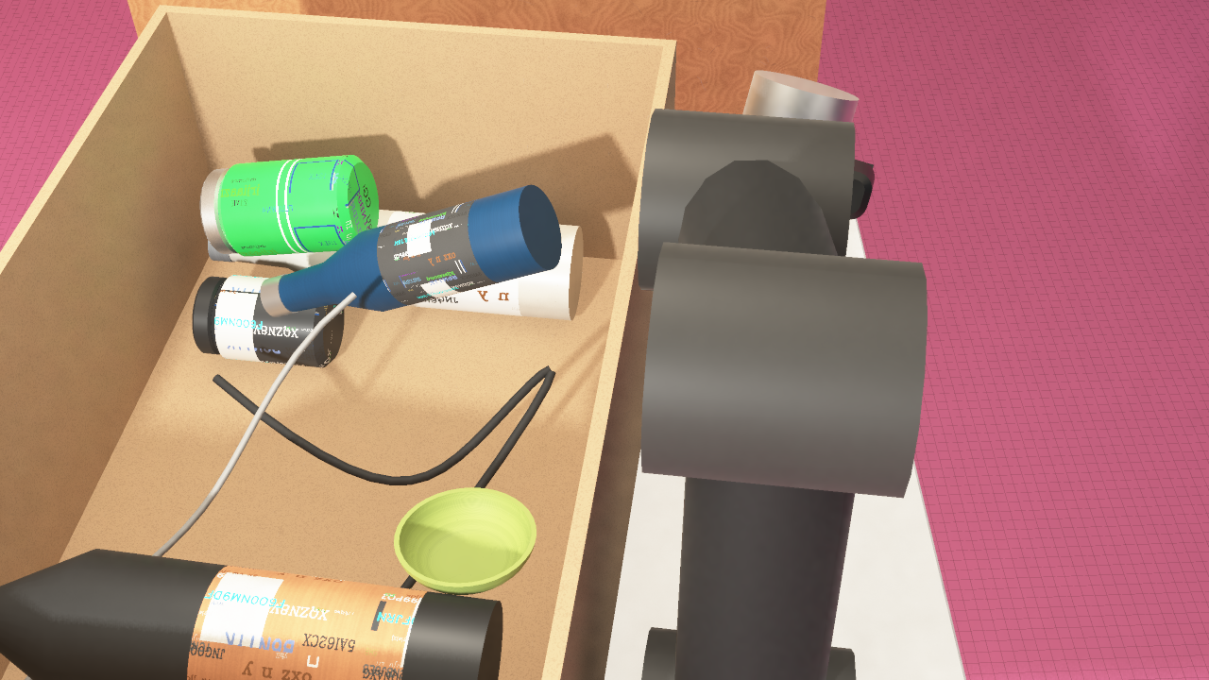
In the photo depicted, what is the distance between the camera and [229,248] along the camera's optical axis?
110.7 cm

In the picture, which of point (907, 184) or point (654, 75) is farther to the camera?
point (907, 184)

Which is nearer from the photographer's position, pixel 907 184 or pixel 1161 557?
pixel 1161 557

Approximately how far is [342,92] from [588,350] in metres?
0.282

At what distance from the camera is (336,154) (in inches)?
46.20

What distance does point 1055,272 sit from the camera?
2.094 meters

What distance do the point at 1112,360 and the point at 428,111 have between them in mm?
1205

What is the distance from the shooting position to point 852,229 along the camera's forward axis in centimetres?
124.2

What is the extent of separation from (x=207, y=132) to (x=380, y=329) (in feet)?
0.714

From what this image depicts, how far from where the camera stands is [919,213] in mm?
2189

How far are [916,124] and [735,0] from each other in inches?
39.25

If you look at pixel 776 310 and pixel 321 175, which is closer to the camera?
pixel 776 310

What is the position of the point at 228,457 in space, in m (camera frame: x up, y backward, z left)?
(-0.088, -1.066, 0.281)

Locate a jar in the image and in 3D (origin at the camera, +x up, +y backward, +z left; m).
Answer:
[256, 332], at (0.005, -1.089, 0.265)

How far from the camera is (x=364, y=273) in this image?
3.302 feet

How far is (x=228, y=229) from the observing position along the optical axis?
1.085 meters

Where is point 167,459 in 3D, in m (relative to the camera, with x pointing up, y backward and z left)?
(-0.089, -1.066, 0.325)

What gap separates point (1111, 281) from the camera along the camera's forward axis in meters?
2.078
